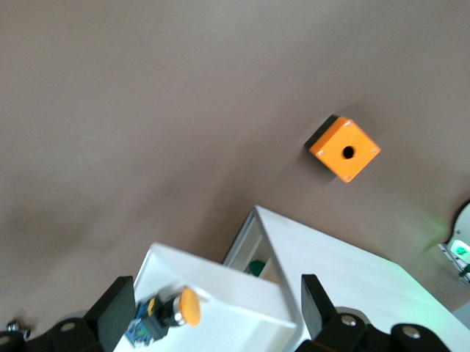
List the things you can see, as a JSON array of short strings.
["orange and black block", "white box-like piece with an open compartment", "object with a rounded orange end", "dark green item", "pale device with a glowing light", "black gripper fingers"]
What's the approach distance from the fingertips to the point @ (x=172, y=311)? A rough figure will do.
12cm along the approach axis.
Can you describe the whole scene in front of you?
I'm looking at a plain brownish surface with an orange and black block resting on it. Nearer to me is a white box-like piece with an open compartment, and an object with a rounded orange end is in it. My black gripper fingers show along the bottom, and a pale device with a glowing light is partly in view at the right edge.
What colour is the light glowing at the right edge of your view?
The light is green.
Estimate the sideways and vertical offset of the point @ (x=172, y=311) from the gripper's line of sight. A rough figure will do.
You'd go 5cm to the left and 9cm down.
